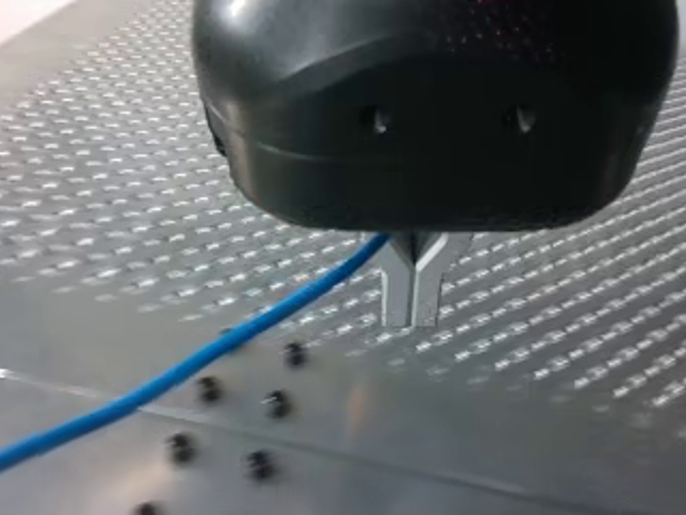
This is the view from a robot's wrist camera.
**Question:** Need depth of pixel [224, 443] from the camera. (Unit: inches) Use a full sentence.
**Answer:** From the viewpoint of this photo, pixel [224, 443] is 10.1 inches away.

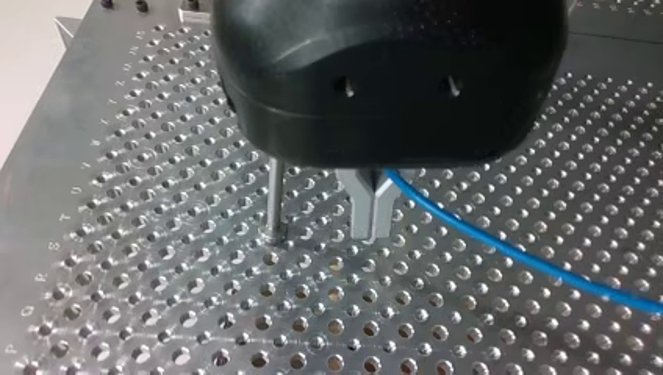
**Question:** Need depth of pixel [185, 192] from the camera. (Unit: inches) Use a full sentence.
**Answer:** From the viewpoint of this photo, pixel [185, 192] is 12.1 inches away.

